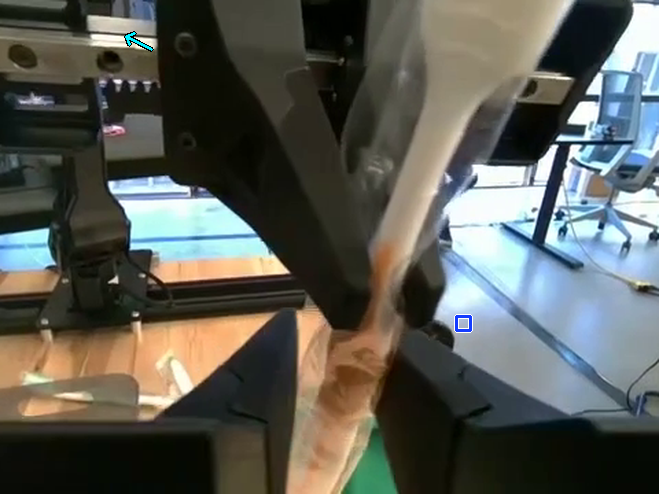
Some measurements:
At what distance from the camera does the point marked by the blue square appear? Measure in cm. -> 233cm
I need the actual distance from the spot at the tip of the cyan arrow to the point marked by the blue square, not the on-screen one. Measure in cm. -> 237cm
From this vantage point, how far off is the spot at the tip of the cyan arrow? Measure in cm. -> 11cm
